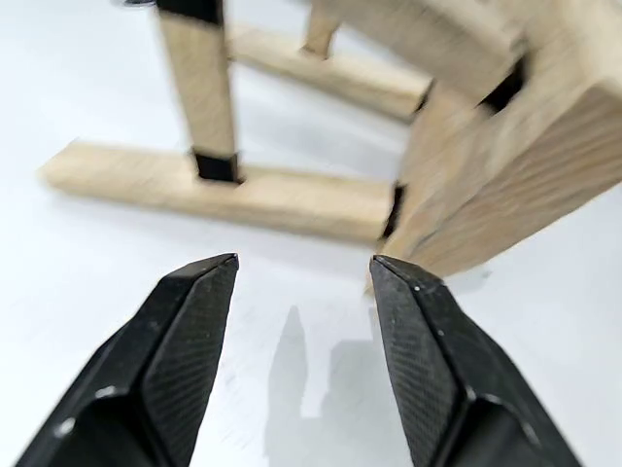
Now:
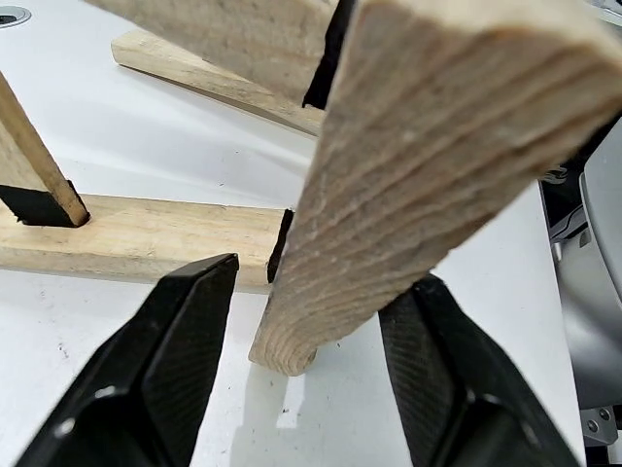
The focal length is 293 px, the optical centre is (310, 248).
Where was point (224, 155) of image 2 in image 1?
[335, 134]
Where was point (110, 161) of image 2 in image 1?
[249, 132]
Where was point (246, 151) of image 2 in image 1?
[353, 133]
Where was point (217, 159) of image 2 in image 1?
[330, 137]
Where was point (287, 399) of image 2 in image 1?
hidden
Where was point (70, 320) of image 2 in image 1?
hidden
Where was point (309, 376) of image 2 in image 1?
hidden
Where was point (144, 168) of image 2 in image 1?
[274, 140]
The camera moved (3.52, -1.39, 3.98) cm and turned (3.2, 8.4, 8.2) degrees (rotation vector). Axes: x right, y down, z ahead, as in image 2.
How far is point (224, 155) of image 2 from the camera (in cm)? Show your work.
Match in image 1: (335, 134)
Lens distortion: small
Corrected for the turn = (335, 134) rotated by (-3.2, -8.4, -8.2) degrees = (277, 153)
Shift in x = 277 - 224 = 53 px
Pixels from centre = 277 - 310 = -33 px
Depth = (focal length * move right - pixels from centre * move ahead) / shift = (293 * 3.52 - (-33) * 3.98) / 53 = (1031.36 - (-131.34)) / 53 = 1162.7 / 53 = 21.9 cm
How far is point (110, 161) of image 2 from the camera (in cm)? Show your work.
Match in image 1: (249, 132)
Lens distortion: small
Corrected for the turn = (249, 132) rotated by (-3.2, -8.4, -8.2) degrees = (189, 159)
Shift in x = 189 - 110 = 79 px
Pixels from centre = 189 - 310 = -121 px
Depth = (focal length * move right - pixels from centre * move ahead) / shift = (293 * 3.52 - (-121) * 3.98) / 79 = (1031.36 - (-481.58)) / 79 = 1512.94 / 79 = 19.2 cm
